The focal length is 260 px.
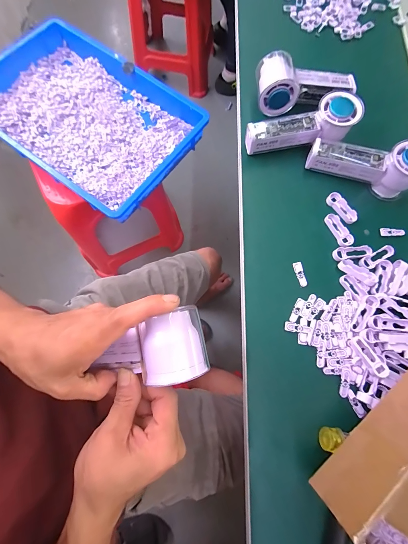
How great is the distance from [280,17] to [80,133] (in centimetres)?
50.9

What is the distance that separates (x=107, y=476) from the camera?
0.197 m

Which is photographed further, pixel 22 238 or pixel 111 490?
pixel 22 238

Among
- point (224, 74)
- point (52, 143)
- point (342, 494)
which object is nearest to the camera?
point (342, 494)

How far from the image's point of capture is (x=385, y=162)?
34.5 centimetres

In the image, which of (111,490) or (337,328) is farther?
(337,328)

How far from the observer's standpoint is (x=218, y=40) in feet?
4.136

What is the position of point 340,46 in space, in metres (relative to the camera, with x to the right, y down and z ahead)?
(0.239, -0.394, 0.455)

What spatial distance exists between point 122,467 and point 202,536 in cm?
90.2

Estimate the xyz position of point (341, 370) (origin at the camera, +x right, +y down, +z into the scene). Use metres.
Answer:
(0.168, 0.121, 0.312)

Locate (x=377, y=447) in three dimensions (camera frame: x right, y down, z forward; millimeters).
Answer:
(164, 167, 240)

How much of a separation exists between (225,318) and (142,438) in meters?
0.811

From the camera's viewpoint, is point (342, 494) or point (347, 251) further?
point (347, 251)

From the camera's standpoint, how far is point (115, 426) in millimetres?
216

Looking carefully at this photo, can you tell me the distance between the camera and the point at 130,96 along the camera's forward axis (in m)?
0.716

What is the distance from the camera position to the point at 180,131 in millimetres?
683

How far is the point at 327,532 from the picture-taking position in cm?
26.5

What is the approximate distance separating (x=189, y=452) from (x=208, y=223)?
34.53 inches

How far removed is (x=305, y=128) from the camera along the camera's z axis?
362mm

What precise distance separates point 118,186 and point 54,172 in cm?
14.2

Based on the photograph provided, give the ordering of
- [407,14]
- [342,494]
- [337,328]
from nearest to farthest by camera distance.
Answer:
[342,494] < [337,328] < [407,14]

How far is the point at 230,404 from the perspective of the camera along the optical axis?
492 mm

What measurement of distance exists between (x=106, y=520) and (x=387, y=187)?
503 millimetres
